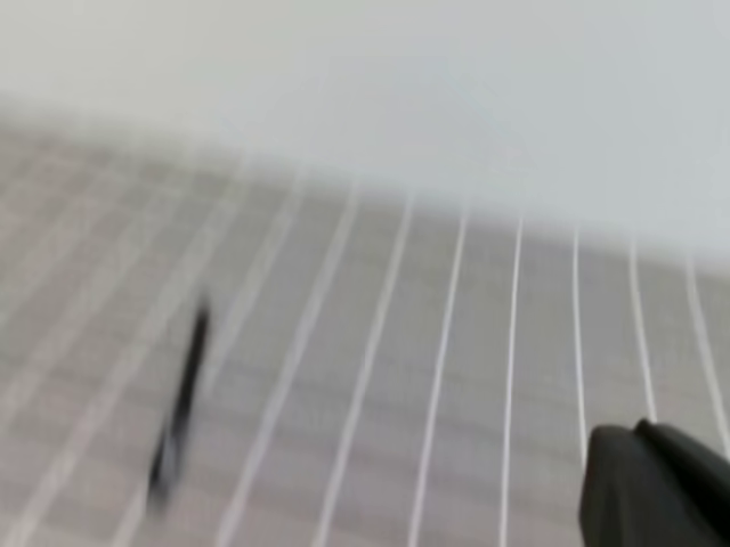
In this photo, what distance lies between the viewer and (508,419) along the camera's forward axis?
1.439 feet

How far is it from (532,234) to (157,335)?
323 millimetres

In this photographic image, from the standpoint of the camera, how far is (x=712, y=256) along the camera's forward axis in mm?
603

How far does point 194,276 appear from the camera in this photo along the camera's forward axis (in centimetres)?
49.1

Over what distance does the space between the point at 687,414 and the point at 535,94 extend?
0.836ft

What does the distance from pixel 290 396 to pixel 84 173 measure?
0.266 m

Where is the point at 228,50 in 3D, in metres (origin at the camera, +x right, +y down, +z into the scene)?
(-0.098, -0.191, 0.549)

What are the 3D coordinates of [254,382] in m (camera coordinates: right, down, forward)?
(-0.061, 0.055, 0.430)

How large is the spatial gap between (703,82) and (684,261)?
0.518ft

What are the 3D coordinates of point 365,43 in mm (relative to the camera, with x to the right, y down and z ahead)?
(9, -189, 526)

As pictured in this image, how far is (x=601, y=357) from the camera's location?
1.620 ft

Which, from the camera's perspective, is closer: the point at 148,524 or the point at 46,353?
the point at 148,524

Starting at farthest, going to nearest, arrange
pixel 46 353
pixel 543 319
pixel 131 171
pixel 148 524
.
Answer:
pixel 131 171 → pixel 543 319 → pixel 46 353 → pixel 148 524

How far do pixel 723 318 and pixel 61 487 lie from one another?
0.483 meters

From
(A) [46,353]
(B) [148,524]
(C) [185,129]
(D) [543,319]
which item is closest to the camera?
(B) [148,524]

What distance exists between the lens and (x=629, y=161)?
555mm

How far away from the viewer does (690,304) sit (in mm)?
552

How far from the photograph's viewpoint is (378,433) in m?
0.416

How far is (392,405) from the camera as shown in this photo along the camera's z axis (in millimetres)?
434

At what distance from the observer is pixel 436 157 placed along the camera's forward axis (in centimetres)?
58.1

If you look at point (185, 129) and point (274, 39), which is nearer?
point (274, 39)

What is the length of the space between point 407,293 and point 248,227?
0.135 meters

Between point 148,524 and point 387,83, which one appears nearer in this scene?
point 148,524
